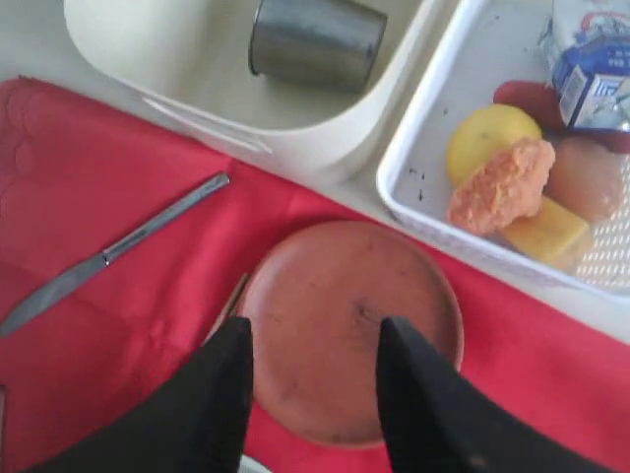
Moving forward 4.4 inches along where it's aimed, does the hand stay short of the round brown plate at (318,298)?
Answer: Yes
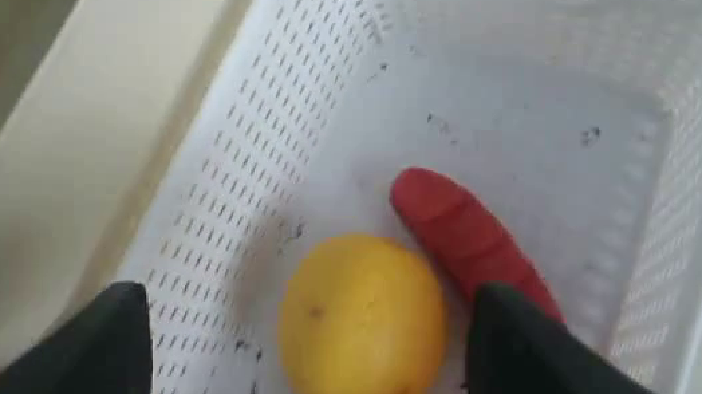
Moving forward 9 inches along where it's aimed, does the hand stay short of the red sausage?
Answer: No
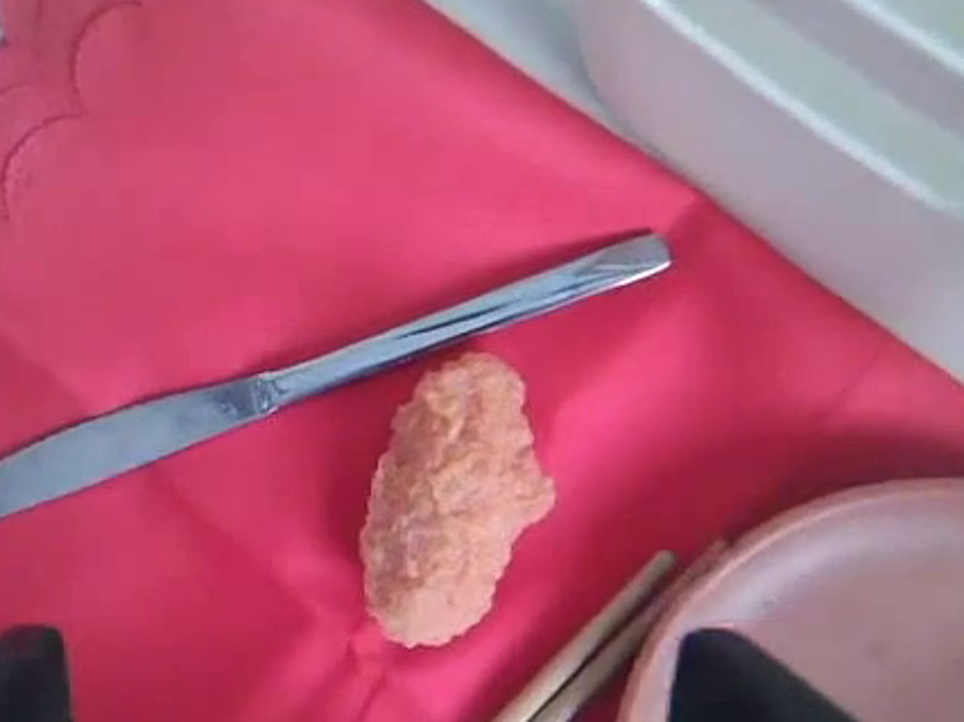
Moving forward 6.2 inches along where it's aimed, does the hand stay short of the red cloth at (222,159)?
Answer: Yes
